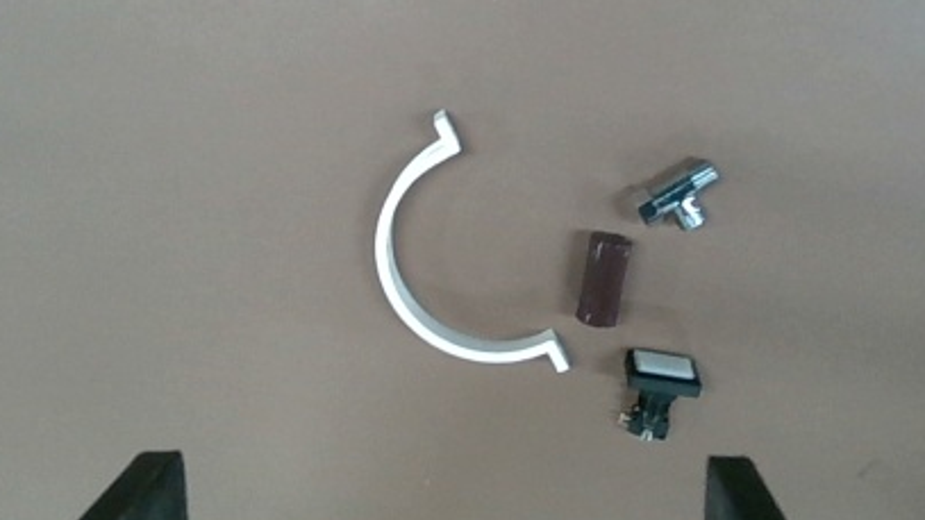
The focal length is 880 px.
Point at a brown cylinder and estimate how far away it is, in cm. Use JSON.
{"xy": [607, 260], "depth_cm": 59.4}
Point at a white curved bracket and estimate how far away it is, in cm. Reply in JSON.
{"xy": [455, 344], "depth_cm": 61.7}
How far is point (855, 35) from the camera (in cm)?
58.6
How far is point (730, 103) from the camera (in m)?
0.597
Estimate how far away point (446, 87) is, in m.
0.598
